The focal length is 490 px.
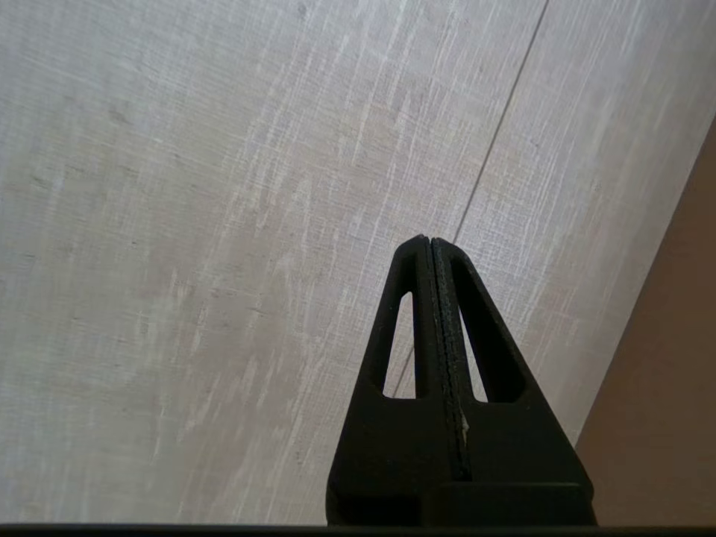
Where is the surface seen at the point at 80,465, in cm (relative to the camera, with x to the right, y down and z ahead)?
(-11.8, 8.5, 21.2)

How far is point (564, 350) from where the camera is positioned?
23.6 centimetres

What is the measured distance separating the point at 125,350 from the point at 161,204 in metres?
0.063

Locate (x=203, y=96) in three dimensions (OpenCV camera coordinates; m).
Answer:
(-0.059, -0.065, 0.189)

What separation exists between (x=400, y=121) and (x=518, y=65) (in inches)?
2.21

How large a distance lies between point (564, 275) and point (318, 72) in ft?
0.470

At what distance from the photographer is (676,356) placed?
211 mm

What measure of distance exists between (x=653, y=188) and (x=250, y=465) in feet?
0.751

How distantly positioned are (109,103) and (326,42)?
0.276ft

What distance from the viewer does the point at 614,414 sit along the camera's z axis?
0.236 meters

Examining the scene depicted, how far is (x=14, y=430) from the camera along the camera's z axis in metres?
0.206

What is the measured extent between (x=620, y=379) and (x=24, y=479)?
0.276 metres

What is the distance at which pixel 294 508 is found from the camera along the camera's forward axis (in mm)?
232

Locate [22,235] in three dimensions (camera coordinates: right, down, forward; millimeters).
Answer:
(-127, -13, 191)

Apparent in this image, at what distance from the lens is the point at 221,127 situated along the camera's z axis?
19.2 cm

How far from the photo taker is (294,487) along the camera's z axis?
0.230m

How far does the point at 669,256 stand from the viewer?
22.3cm

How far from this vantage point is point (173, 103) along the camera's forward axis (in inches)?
7.40
